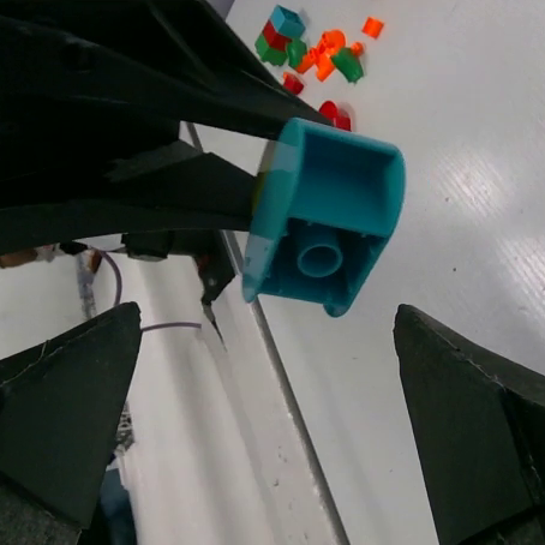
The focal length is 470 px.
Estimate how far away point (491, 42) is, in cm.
36.8
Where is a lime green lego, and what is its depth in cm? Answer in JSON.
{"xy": [277, 61], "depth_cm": 58.8}
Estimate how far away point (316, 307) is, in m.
0.520
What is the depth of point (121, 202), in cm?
16.9
